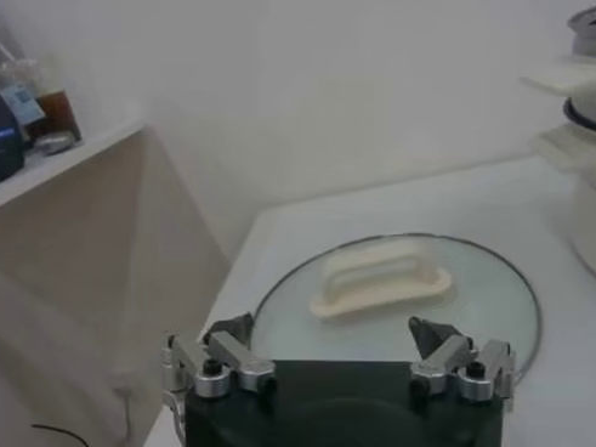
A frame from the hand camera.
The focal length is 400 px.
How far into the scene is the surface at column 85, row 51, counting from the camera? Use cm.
~66.3 cm
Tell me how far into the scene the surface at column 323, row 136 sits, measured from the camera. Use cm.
~66.2 cm
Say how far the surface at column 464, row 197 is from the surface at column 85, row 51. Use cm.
~64.1 cm
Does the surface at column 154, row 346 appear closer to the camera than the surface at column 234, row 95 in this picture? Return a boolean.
False
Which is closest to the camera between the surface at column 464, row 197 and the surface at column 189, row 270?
The surface at column 464, row 197
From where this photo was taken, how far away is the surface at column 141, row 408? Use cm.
~104.9 cm
